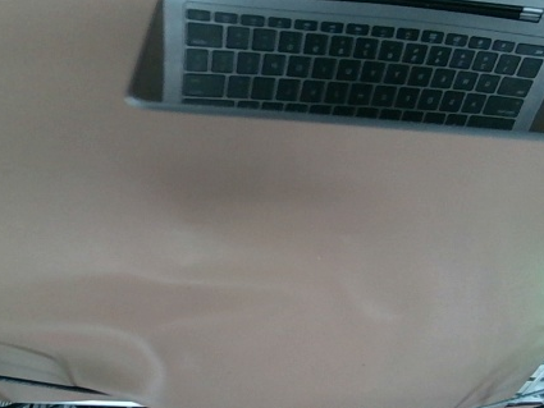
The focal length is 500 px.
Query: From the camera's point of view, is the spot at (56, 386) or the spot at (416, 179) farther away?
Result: The spot at (56, 386).
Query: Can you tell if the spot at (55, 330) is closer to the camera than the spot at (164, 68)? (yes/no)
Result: No.
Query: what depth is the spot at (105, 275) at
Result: 19.3in.
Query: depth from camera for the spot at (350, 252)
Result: 19.9in.
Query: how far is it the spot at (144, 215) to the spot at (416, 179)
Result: 9.9in.
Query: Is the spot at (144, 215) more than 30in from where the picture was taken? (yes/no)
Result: No.
